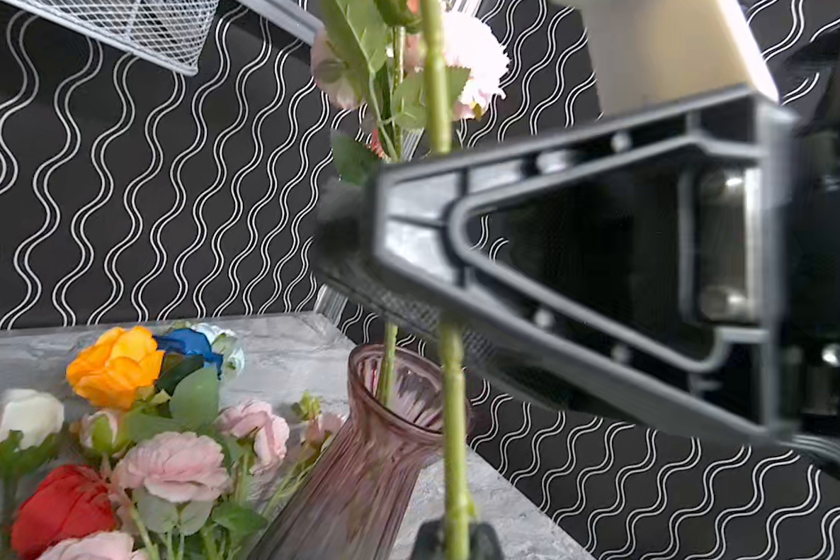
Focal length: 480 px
(1) width of the pale pink bloom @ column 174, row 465 more than 2.6 cm? Reply YES or NO.
Solution: YES
(2) To place the pale pink bloom at the vase, which direction across the image would it travel, left or right?
Solution: right
(3) Is the pale pink bloom located up or down from the vase, as seen in the picture?
Solution: up
